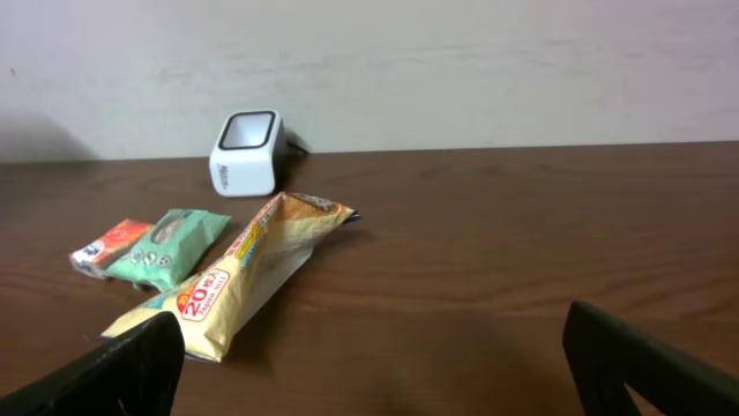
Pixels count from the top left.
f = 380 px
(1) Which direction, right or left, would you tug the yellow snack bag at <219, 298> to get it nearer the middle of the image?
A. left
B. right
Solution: B
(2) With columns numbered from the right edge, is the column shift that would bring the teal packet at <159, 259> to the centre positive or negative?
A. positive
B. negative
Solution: B
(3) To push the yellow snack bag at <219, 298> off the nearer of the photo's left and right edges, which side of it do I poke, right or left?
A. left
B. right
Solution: B
